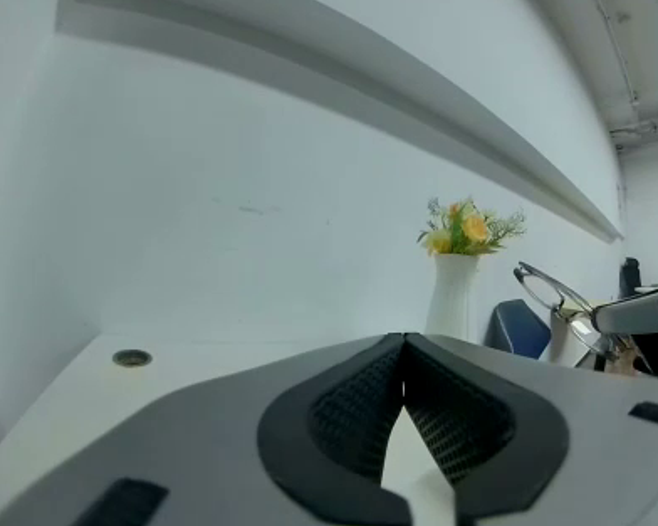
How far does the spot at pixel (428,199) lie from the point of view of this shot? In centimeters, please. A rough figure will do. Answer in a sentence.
From the lens, the spot at pixel (428,199) is about 74 centimeters away.
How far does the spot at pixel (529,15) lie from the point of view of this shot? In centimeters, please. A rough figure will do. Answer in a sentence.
From the lens, the spot at pixel (529,15) is about 77 centimeters away.
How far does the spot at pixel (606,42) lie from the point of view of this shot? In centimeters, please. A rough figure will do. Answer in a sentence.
From the lens, the spot at pixel (606,42) is about 82 centimeters away.
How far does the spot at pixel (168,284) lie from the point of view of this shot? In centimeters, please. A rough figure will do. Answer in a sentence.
From the lens, the spot at pixel (168,284) is about 50 centimeters away.
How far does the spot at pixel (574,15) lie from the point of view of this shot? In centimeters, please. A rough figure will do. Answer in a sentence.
From the lens, the spot at pixel (574,15) is about 79 centimeters away.
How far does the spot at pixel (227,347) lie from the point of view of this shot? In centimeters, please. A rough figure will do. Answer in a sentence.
From the lens, the spot at pixel (227,347) is about 55 centimeters away.
